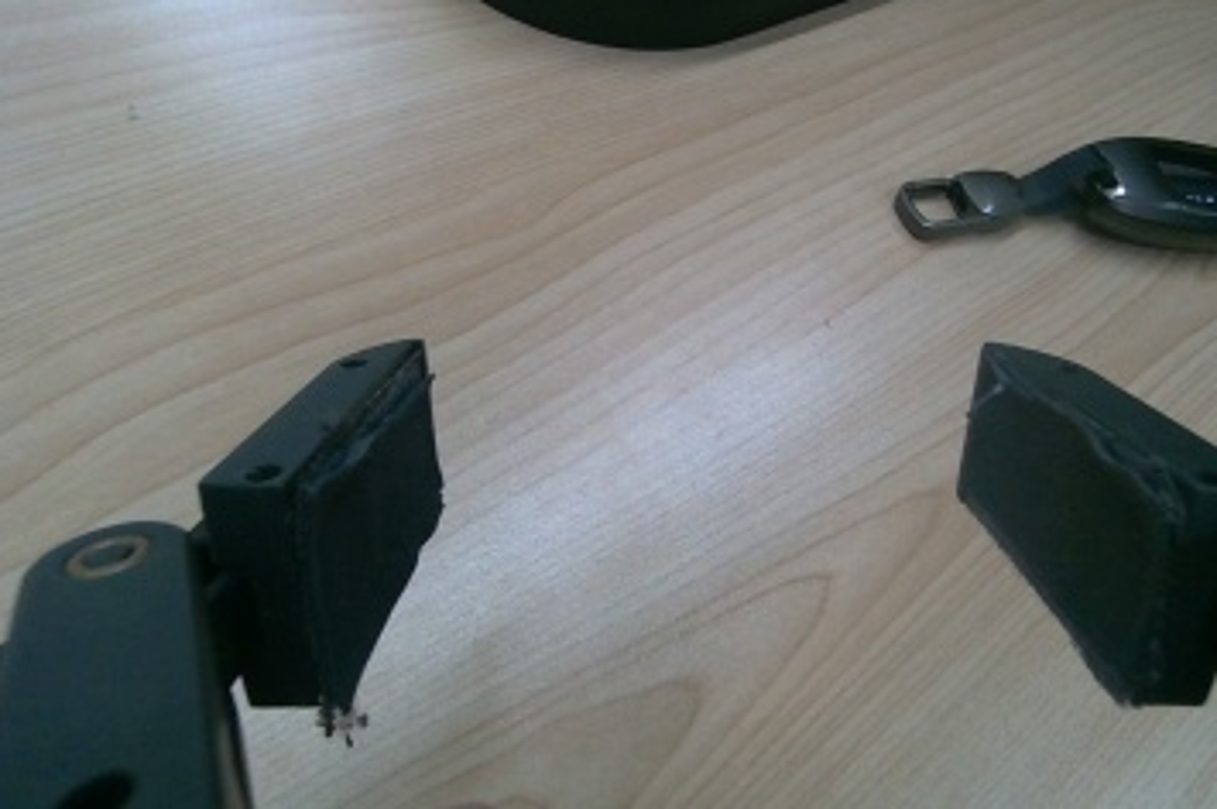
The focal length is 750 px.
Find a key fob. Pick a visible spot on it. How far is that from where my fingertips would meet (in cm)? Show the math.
Where the fingertips would meet: at (688, 365), depth ≈ 10.8 cm
Key fob: at (1167, 190), depth ≈ 23.6 cm
Forward = object depth − fingertip depth = 23.6 − 10.8 = 12.8 cm
Right of the fingertips ≈ 15.9 cm
Down from the fingertips ≈ -6.2 cm
Straight-line distance = √(forward² + right² + down²) = √(12.8² + 15.9² + (-6.2)²) = 21.3 cm
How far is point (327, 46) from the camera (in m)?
0.232
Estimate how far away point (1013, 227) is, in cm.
24.1
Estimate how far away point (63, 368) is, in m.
0.165
